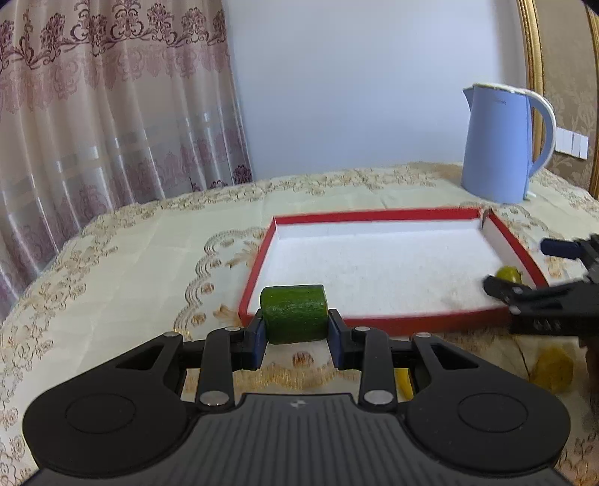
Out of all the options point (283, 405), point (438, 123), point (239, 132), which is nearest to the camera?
point (283, 405)

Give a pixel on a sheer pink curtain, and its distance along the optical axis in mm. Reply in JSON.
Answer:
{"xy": [112, 112], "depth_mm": 699}

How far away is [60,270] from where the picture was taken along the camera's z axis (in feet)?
1.321

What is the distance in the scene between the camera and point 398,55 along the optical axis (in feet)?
2.796

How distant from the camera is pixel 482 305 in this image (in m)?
0.244

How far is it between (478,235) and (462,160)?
89.0 centimetres

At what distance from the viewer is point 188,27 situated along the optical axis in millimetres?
830

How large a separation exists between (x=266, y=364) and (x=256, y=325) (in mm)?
130

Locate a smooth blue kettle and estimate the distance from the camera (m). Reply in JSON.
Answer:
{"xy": [502, 146], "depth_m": 0.395}

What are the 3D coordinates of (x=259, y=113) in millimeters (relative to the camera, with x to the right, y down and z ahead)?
(-176, -628, 1189)

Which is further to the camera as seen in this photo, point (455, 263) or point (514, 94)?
point (514, 94)

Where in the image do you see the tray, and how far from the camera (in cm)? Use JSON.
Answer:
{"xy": [374, 217], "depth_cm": 37.3}

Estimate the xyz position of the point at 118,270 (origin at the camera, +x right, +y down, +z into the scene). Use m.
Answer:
(-0.283, 0.035, 0.379)

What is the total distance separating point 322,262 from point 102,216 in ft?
2.103

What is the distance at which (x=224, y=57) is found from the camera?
104.9cm

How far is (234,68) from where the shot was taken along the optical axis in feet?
3.580

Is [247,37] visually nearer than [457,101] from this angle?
No

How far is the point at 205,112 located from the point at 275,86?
1.085 feet

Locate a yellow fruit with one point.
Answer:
[554,370]

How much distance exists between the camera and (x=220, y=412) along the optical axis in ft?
0.186

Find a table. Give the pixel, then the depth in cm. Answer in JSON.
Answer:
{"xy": [124, 262], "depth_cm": 40.1}

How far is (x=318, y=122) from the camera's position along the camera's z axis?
1.131 m
